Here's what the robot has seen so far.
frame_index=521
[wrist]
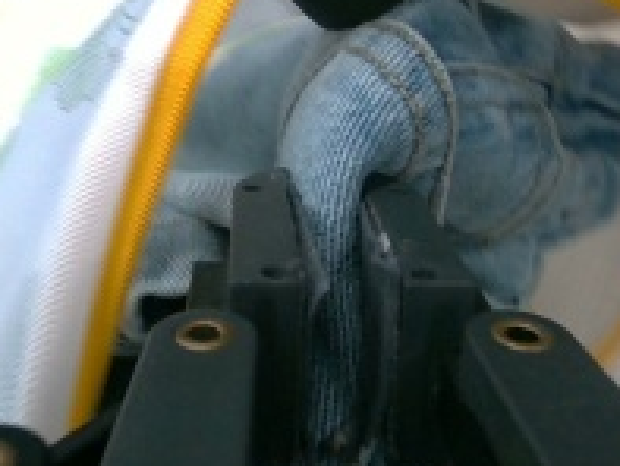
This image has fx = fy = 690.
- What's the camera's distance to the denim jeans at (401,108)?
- 0.100 meters.
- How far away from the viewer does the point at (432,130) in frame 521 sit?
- 0.106 meters.
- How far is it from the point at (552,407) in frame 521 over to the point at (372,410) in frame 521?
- 0.030 meters.
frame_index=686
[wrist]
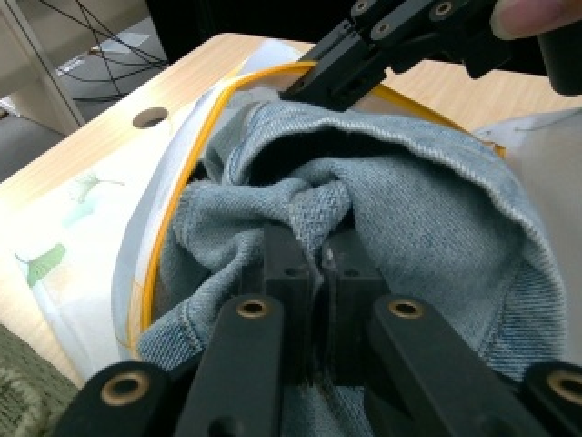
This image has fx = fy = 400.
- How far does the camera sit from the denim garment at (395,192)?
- 0.095 meters.
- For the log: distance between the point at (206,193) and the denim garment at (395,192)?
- 0.049 meters.
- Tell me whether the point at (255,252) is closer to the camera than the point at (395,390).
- No.
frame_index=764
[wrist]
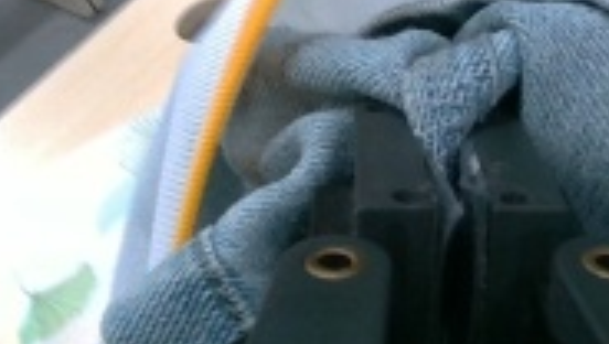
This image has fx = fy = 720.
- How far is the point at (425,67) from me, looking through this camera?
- 0.092 meters.
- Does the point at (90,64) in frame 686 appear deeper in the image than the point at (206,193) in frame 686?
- Yes.
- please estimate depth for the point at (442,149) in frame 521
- 0.109 meters.
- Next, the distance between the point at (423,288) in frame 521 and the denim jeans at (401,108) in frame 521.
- 0.033 meters.
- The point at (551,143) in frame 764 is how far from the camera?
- 0.090 meters.
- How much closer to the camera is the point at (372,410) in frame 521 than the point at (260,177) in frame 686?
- 0.040 meters.
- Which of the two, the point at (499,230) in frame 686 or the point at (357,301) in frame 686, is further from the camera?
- The point at (499,230) in frame 686.
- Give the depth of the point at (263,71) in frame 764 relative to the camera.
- 0.110 meters.
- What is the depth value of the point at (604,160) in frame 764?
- 0.089 meters.
